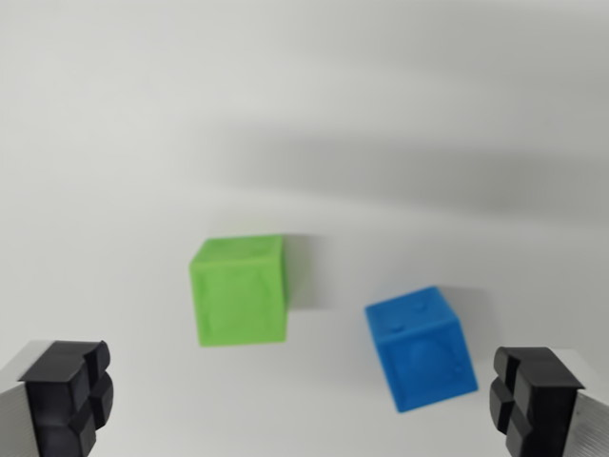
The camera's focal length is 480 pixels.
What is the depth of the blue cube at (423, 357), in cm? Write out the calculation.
True size ≈ 7.1 cm
Edge pixels: (405, 295), (437, 400)
Apparent size = √((437 - 405)² + (400 - 295)²) = 110 px
Depth = focal length · true size / apparent size = 480 · 7.1 / 110 = 31.0 cm
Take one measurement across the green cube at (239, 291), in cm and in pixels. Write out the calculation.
True size ≈ 7.3 cm
Edge pixels: (235, 237), (243, 344)
Apparent size = √((243 - 235)² + (344 - 237)²) = 107 px
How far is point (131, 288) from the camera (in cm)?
34.1
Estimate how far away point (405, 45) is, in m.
0.302
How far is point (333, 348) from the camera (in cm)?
35.5
